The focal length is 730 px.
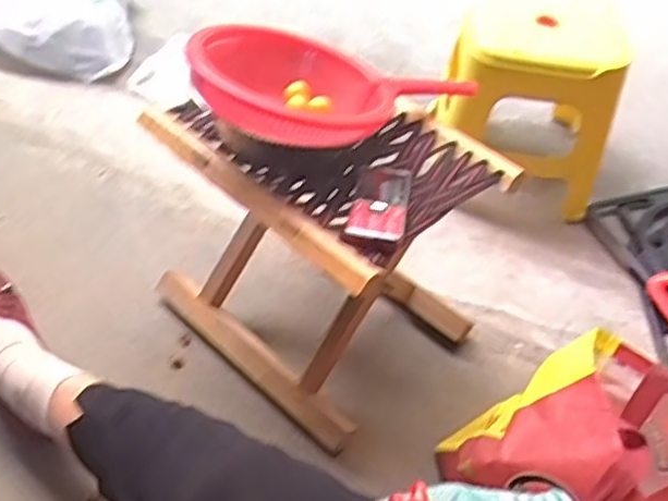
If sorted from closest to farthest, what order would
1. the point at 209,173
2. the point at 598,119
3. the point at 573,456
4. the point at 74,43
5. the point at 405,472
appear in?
the point at 573,456, the point at 209,173, the point at 405,472, the point at 598,119, the point at 74,43

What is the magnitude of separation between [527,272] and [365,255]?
49.6 centimetres

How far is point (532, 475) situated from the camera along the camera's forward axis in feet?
2.267

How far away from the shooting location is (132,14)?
1.516 meters

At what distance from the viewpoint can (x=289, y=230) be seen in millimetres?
699

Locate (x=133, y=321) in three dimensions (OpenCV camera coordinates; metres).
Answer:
(-0.266, 0.095, 0.966)

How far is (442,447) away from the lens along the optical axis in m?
0.873

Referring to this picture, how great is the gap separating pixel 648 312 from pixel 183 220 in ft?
2.274

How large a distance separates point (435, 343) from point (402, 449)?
0.165 meters

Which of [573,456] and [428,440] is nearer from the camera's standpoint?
[573,456]

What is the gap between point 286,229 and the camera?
701mm

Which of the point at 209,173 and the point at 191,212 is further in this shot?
the point at 191,212

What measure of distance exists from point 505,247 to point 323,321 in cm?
31.5

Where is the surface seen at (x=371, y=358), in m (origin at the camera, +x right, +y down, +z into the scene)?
(0.048, 0.141, 0.951)

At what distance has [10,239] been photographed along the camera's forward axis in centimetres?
105.0

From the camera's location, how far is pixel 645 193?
119.3 centimetres

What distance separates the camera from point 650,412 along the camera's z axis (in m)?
0.780

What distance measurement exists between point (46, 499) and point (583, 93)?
2.816 feet

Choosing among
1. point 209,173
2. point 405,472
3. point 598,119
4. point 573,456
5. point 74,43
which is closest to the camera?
point 573,456

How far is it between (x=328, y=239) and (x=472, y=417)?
0.360m

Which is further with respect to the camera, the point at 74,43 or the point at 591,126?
the point at 74,43

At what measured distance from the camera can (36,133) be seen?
1.205 meters

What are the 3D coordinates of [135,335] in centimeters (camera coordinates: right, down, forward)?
(-25.9, 11.2, 95.2)
